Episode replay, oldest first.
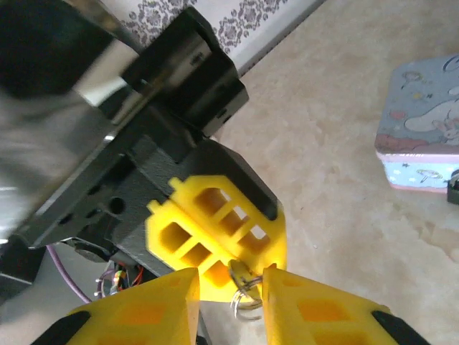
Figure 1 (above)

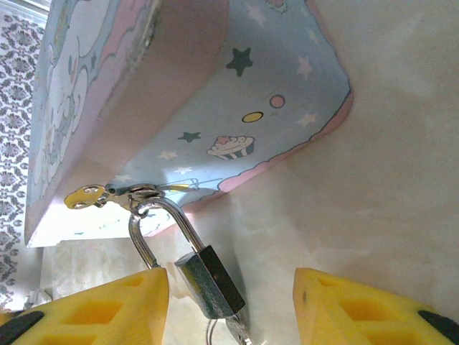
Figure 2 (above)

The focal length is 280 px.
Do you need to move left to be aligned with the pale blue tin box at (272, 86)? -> no
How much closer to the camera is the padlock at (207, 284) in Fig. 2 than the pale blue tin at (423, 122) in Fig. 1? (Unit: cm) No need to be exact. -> 16cm
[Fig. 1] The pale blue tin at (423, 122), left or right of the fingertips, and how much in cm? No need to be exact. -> right 19cm
